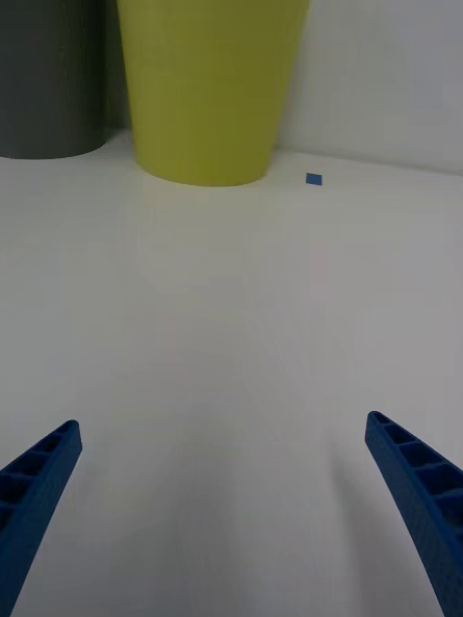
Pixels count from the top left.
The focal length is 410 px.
Question: How much depth separates the point at (256, 22) from the point at (355, 42), in cm?
Answer: 14.1

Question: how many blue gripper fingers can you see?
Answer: two

Question: What's the distance between the light green bin near (210, 74) and the point at (85, 95), in cm?
Answer: 16.4

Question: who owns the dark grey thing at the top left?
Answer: i can't tell who owns it from a photo.

Question: Estimate the true distance between the point at (355, 42) and the point at (342, 49). Answer in cm.
Answer: 1.5

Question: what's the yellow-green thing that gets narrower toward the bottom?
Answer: some kind of round container

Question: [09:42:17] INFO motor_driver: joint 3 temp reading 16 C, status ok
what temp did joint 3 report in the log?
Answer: joint 3 reported 16 c.

Question: Looking at this photo, is the light green bin near (210, 74) or the point at (40, 272) farther from where the picture was taken?
Answer: light green bin near (210, 74)

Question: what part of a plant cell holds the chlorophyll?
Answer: the chloroplasts

